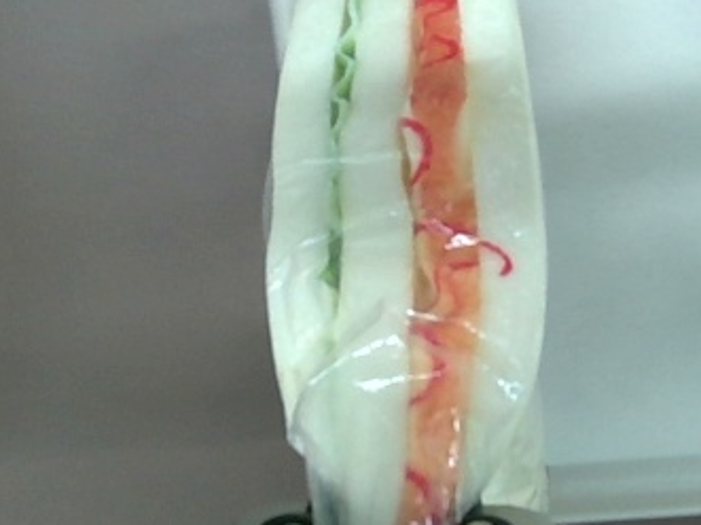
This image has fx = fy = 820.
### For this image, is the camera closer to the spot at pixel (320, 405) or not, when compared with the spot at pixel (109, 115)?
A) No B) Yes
B

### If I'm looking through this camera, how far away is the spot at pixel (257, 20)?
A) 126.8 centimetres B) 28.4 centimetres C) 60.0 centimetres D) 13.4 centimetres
B

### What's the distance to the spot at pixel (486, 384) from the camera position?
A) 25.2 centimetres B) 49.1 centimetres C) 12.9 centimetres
C

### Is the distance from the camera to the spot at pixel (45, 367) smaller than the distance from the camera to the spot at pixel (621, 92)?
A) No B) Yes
A

